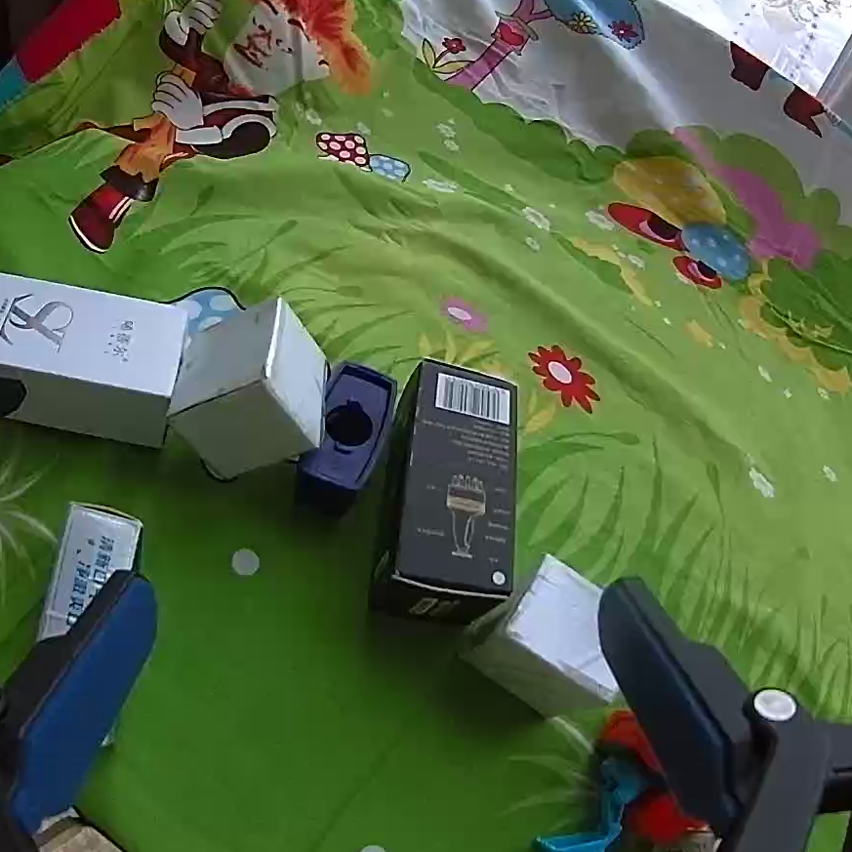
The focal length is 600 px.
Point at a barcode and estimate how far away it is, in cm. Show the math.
Position in the image: (475, 398)
Endpoints: (436, 390), (510, 407)
Apparent size = √((510 - 436)² + (407 - 390)²) = 76 px
Real size ≈ 2.8 cm
Distance = focal length × real size / apparent size = 600 × 2.8 / 76 = 22.1 cm
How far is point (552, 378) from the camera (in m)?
0.283
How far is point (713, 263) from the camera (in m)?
0.373
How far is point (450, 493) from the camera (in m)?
0.190
